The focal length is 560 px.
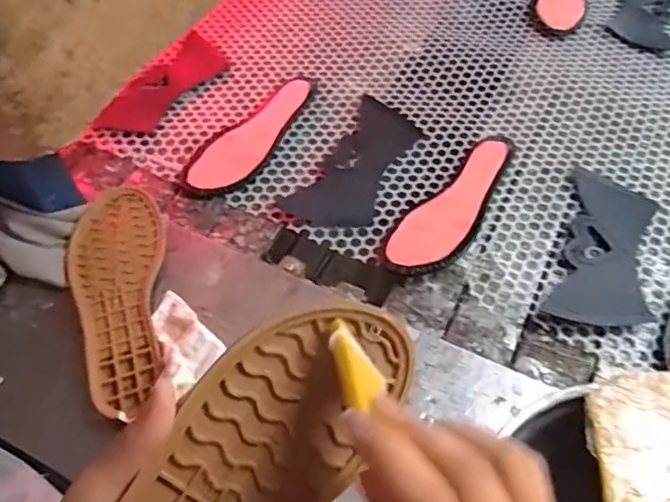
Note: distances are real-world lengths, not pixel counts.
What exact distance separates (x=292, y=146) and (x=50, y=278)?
0.984 feet

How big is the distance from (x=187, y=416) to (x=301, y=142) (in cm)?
46.7

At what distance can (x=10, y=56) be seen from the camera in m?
0.415

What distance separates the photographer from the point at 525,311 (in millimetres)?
534

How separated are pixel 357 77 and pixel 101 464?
61.0cm

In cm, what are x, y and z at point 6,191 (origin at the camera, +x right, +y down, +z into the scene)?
(-30.9, -5.7, 52.7)

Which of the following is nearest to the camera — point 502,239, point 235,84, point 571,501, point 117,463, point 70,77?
point 117,463

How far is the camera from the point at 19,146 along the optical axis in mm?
463

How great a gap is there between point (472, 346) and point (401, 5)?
1.848ft

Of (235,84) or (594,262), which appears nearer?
(594,262)

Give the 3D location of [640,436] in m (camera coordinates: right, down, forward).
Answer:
(0.201, 0.122, 0.368)

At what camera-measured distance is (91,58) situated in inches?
18.76

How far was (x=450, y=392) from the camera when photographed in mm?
463

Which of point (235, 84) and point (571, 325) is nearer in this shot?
point (571, 325)

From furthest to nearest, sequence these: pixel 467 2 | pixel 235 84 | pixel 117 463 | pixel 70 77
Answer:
pixel 467 2, pixel 235 84, pixel 70 77, pixel 117 463

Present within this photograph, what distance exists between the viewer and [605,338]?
0.516 m

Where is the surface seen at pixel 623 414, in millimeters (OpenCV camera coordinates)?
(196, 111, 380)

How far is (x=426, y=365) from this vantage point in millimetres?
469

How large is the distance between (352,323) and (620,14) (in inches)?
30.33

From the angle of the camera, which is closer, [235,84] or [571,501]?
[571,501]

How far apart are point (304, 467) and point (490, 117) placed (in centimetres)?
54.8

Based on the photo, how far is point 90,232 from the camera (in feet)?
1.761

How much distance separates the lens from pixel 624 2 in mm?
837
